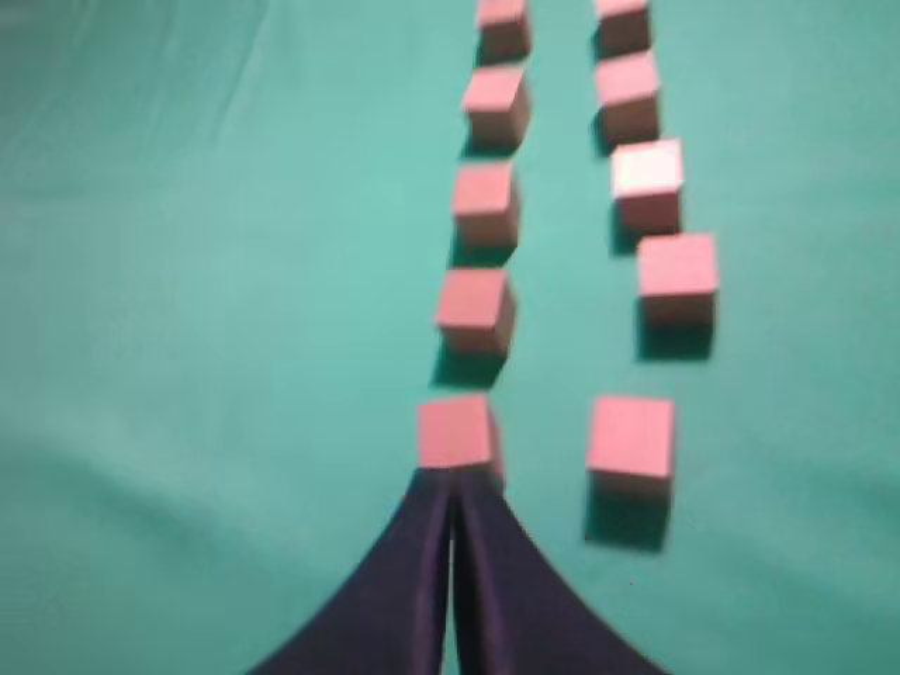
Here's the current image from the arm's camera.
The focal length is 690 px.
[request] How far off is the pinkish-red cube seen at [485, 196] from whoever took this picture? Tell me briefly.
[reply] Roughly 35.3 cm.
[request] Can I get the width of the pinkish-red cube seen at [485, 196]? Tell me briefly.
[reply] It's about 3.5 cm across.
